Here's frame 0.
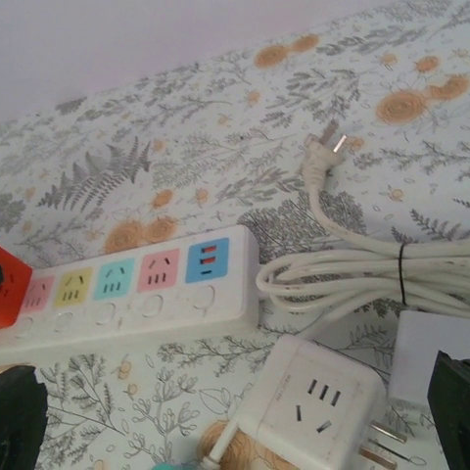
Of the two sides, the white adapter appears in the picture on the right.
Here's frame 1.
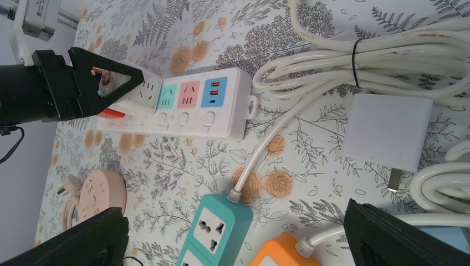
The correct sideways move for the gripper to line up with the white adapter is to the left.
